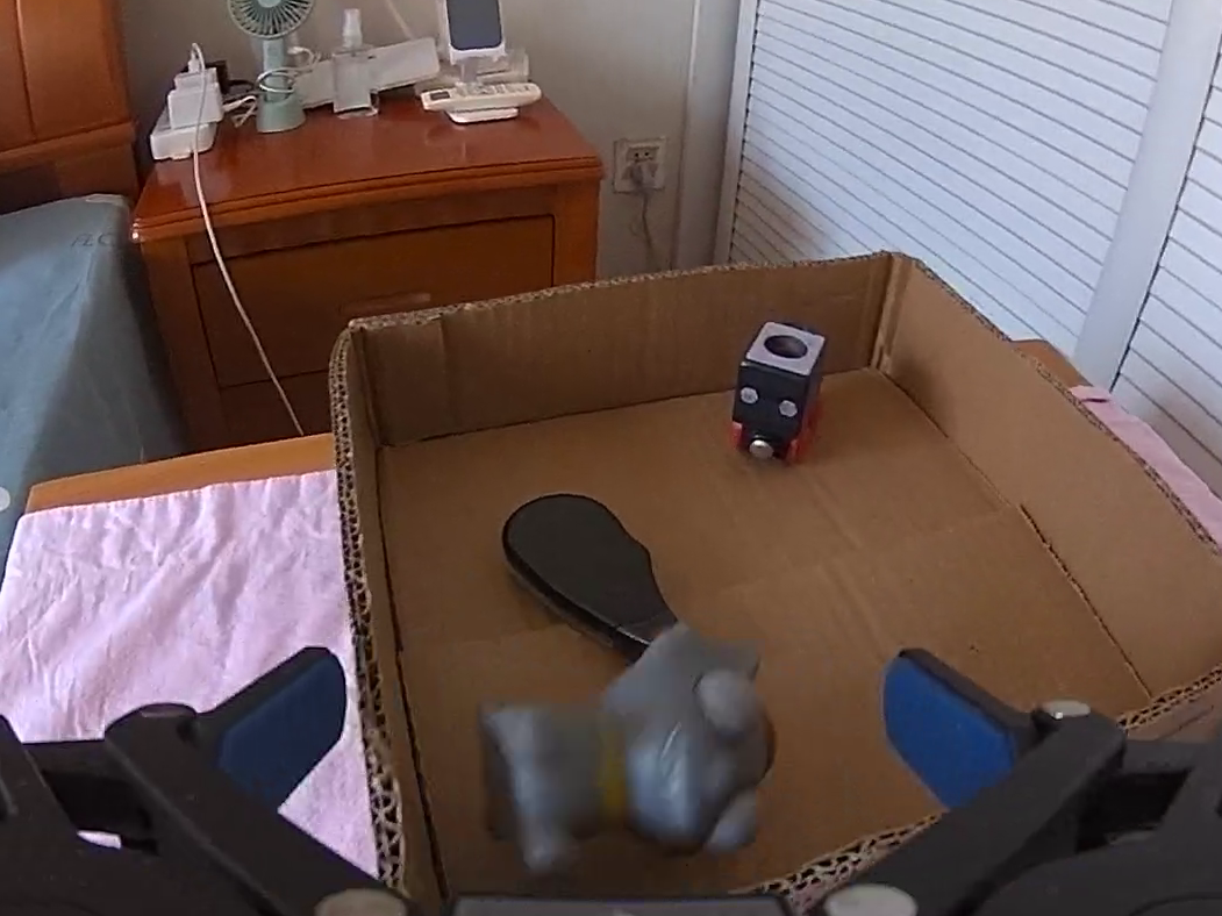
Question: I need the width of the dark cube-shaped toy engine at (778,399). Report lengths in mm.
Answer: 32 mm

Question: How long is the dark cube-shaped toy engine at (778,399) from one end to the other, in mm?
Answer: 55 mm

Question: Between the pink cloth at (162,579) and the cardboard box at (1197,538), which is further from where the shot was taken?
Answer: the pink cloth

Question: Which is closer to where the photo was taken from, the black oval case at (586,579) or the grey toy cat at (633,765)?
Answer: the grey toy cat

Question: How far away from the viewer does the dark cube-shaped toy engine at (778,399) sit, in mm?
Answer: 324 mm

